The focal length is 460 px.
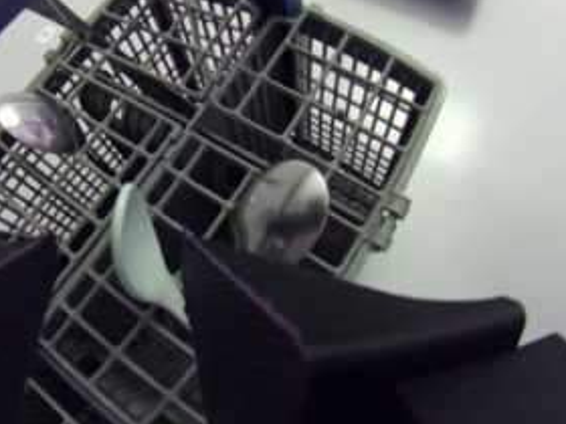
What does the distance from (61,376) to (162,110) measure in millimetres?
101

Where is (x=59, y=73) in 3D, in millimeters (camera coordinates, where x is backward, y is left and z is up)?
(-169, 92, 57)

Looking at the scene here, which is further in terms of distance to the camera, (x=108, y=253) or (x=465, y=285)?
(x=465, y=285)

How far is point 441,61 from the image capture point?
11.69 inches

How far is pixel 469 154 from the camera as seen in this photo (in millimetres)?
276

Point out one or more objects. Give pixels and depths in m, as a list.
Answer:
- pale spoon (136, 245): 0.114 m

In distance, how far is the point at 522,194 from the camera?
266mm

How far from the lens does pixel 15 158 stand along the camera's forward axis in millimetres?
148

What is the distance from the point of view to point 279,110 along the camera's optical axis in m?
0.17

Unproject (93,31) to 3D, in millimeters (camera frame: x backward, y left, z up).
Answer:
(-170, 78, 76)

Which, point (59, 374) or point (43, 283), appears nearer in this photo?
point (43, 283)

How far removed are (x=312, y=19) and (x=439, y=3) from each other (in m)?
0.20

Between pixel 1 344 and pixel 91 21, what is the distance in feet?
0.51

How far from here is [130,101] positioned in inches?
6.23

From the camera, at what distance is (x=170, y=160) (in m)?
0.15

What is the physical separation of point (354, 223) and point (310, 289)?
0.08 meters

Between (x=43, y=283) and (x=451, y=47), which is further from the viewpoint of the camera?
(x=451, y=47)

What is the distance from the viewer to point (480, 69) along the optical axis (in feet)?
0.96
